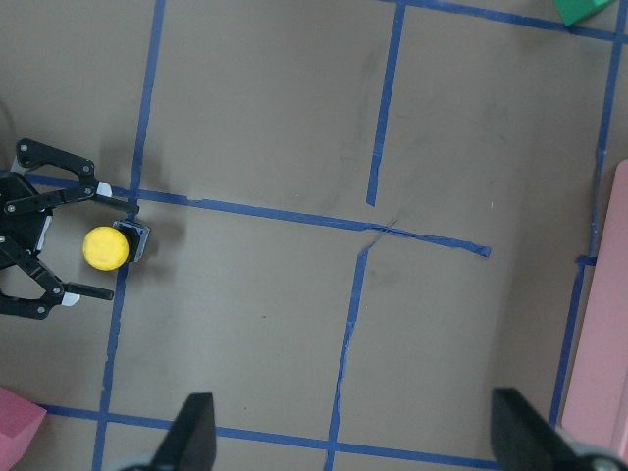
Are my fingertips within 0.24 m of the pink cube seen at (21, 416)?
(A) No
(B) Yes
(A) No
